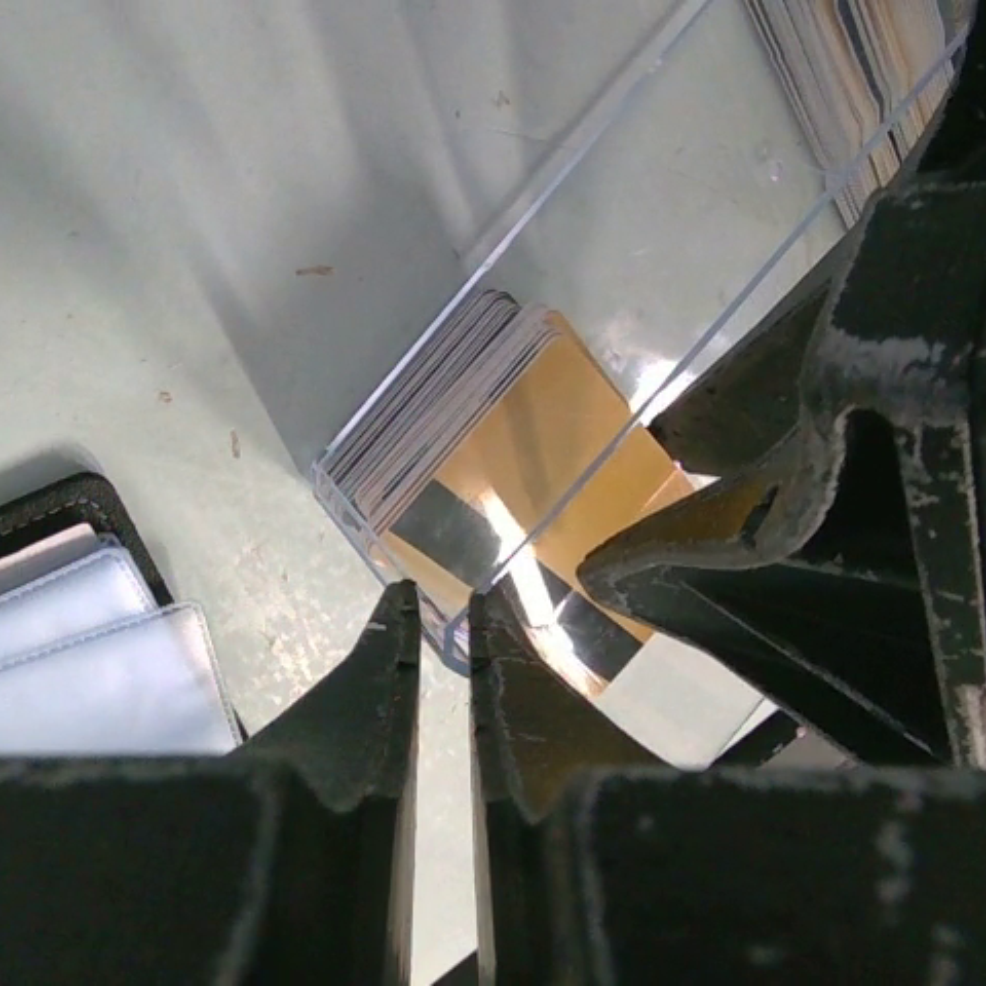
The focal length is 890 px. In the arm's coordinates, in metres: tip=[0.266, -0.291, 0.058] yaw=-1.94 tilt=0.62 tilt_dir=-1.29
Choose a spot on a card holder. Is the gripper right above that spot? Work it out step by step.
Card holder: at (9, 641)
Going straight down, the gripper lands at: (397, 549)
Offset right in the picture ≈ -0.067 m
Offset up in the picture ≈ -0.012 m
Picture right, in the arm's axes = (cos(yaw), sin(yaw)) = (cos(-1.94), sin(-1.94)) = (-0.361, -0.933)
Picture up, in the arm's axes = (-sin(yaw), cos(yaw)) = (0.933, -0.361)
Move = offset right * picture right + offset up * picture up = -0.067 * (-0.361, -0.933) + (-0.012) * (0.933, -0.361) = (0.013, 0.067) m
Target = tip + move = (0.266, -0.291) + (0.013, 0.067) = (0.279, -0.224) m
Length of the move = sqrt(0.013^2 + 0.067^2) = 0.068 m
Lined up (within 0.02 m)? 0.068 >= 0.02, so no
